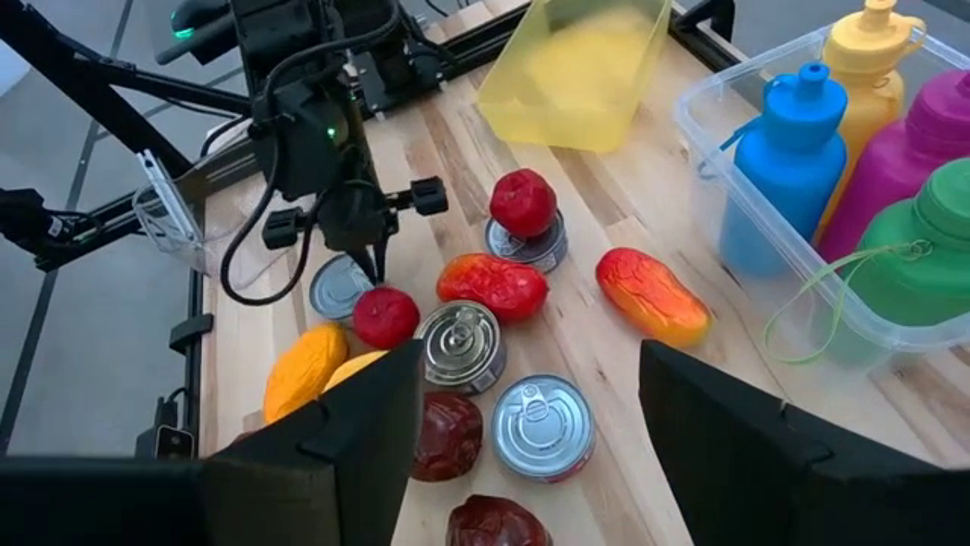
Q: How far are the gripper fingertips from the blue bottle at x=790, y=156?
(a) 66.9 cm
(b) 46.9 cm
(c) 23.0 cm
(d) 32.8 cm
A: d
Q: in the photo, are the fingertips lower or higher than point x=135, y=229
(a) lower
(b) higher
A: a
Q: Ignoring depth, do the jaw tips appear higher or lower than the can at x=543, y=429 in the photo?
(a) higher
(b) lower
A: a
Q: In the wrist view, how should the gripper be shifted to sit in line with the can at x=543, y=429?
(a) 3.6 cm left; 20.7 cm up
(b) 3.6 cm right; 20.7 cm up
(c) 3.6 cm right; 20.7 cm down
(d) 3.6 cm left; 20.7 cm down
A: c
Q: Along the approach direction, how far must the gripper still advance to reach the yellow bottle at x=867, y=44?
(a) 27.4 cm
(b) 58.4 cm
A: a
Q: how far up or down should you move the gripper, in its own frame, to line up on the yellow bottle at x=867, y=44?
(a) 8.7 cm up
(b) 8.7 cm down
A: a
